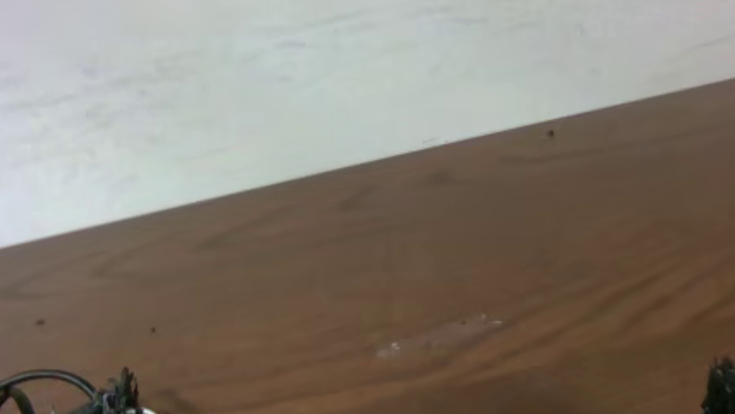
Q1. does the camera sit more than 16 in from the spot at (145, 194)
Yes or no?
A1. yes

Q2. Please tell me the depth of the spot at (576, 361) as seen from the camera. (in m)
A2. 0.309 m

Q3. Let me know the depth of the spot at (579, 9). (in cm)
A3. 57.4 cm

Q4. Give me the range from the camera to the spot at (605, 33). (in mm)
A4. 587 mm

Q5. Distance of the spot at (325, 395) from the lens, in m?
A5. 0.334 m

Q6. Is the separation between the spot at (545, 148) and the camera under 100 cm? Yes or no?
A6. yes

